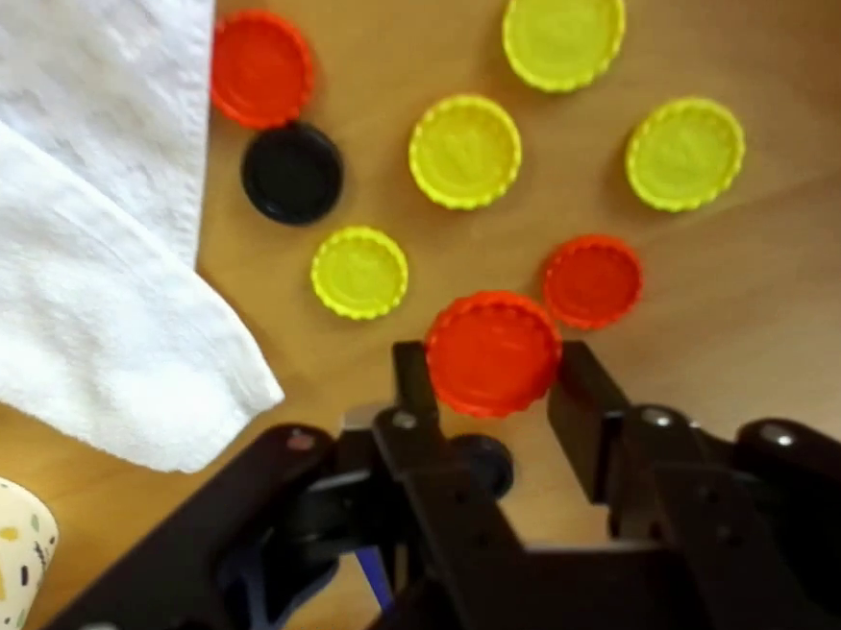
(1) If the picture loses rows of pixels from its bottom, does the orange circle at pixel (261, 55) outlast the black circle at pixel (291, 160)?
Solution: yes
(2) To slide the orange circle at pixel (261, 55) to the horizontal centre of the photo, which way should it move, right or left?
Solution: right
